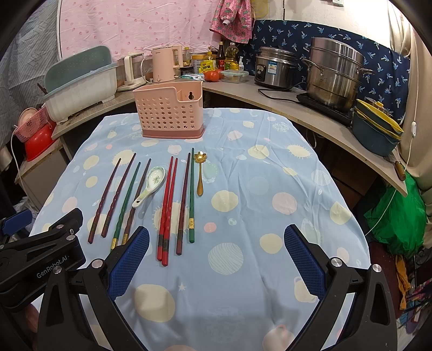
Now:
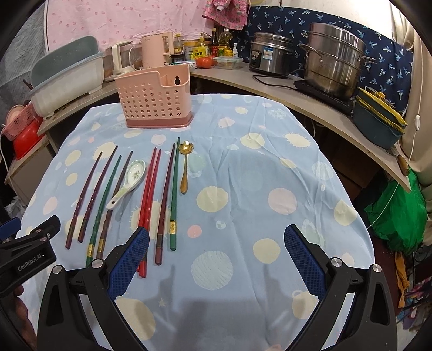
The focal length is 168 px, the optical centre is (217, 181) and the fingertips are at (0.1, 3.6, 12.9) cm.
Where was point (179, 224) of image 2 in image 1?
[197, 221]
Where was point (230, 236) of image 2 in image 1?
[240, 231]
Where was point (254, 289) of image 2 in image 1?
[261, 275]
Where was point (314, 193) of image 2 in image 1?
[312, 196]
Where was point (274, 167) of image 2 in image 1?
[278, 175]
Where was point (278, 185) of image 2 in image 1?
[281, 190]
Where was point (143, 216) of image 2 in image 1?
[165, 214]
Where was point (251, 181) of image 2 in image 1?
[258, 187]
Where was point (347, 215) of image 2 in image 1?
[342, 215]
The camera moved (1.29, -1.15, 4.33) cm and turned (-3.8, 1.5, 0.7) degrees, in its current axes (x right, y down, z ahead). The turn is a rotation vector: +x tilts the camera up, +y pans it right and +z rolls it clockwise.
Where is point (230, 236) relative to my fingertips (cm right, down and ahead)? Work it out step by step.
Same point in image 1: (240, 231)
Lens distortion: small
Without the rotation = (240, 231) rotated by (3.8, -1.5, -0.7) degrees = (236, 219)
Shift in y = 219 - 236 = -17 px
Pixels from centre = 219 - 181 = 38 px
Depth = (focal length * move down - pixels from centre * move ahead) / shift = (168 * (-1.15) - 38 * 4.33) / (-17) = (-193.2 - 164.54) / (-17) = -357.74 / (-17) = 21.0 cm
Right of the camera ≈ 1.7 cm
Down from the camera ≈ 7.1 cm
Offset = (right, down, depth) - fingertips = (1.7, 7.1, 21.0) - (0.1, 3.6, 12.9) = (1.6, 3.5, 8.1) cm
Between the fingers? no
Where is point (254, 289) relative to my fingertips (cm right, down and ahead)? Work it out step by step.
Same point in image 1: (261, 275)
Lens distortion: too large to triangulate
Depth ≈ 15.7 cm
Right of the camera ≈ 4.1 cm
Down from the camera ≈ 12.1 cm
Offset = (right, down, depth) - fingertips = (4.1, 12.1, 15.7) - (0.1, 3.6, 12.9) = (4.0, 8.5, 2.8) cm
Between the fingers? no
